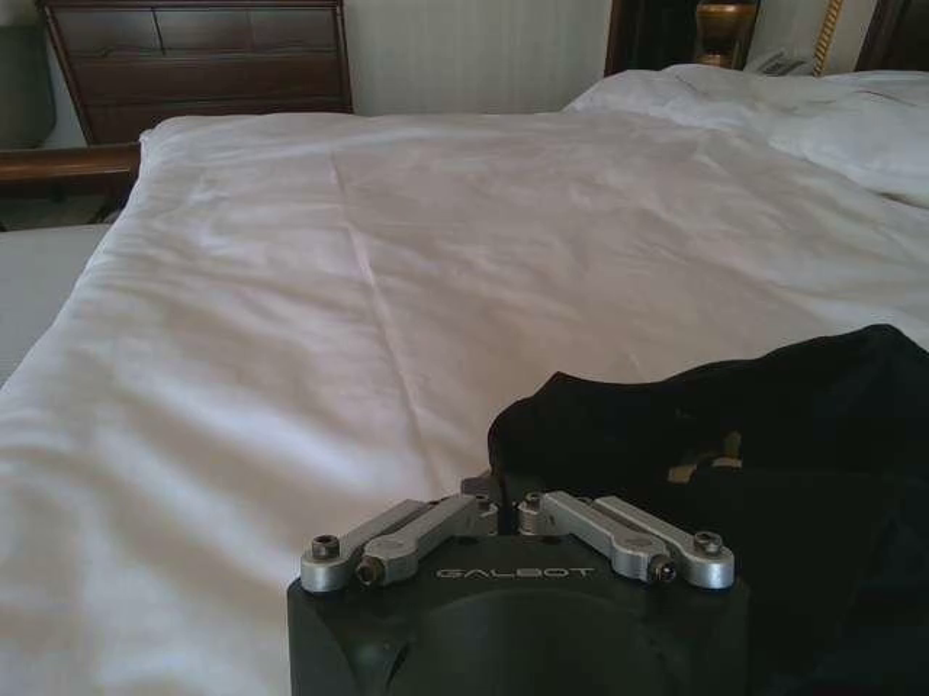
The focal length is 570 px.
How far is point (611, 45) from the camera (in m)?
3.235
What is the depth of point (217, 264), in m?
0.624
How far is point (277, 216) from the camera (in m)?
0.711
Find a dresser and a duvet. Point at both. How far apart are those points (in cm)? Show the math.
Dresser: at (203, 52), depth: about 239.2 cm
Duvet: at (365, 292), depth: about 52.7 cm
Gap in the image plane: about 158.8 cm
Depth gap = 239.2 - 52.7 = 186.5 cm
Straight-line distance = sqrt(gap in the image plane^2 + depth gap^2) = sqrt(158.8^2 + 186.5^2) = 244.9 cm
